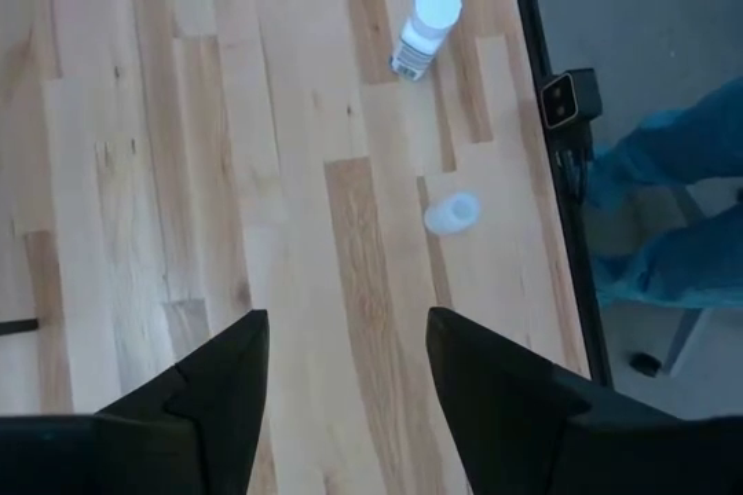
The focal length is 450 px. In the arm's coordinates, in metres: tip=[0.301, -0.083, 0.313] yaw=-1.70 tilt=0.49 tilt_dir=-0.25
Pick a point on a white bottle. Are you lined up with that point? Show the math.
White bottle: pixel (432, 19)
Going straight down, the gripper lands at: (297, 318)
Error right in the image ≈ 0.111 m
Error up in the image ≈ 0.249 m
Image right, in the arm's axes = (cos(yaw), sin(yaw)) = (cos(-1.70), sin(-1.70)) = (-0.129, -0.992)
Image up, in the arm's axes = (-sin(yaw), cos(yaw)) = (0.992, -0.129)
Move = error right * image right + error up * image up = 0.111 * (-0.129, -0.992) + 0.249 * (0.992, -0.129) = (0.233, -0.142) m
Goal = tip + move = (0.301, -0.083) + (0.233, -0.142) = (0.534, -0.225) m
Distance to move = sqrt(0.233^2 + (-0.142)^2) = 0.273 m
Lined up (within 0.02 m)? 0.273 >= 0.02, so no
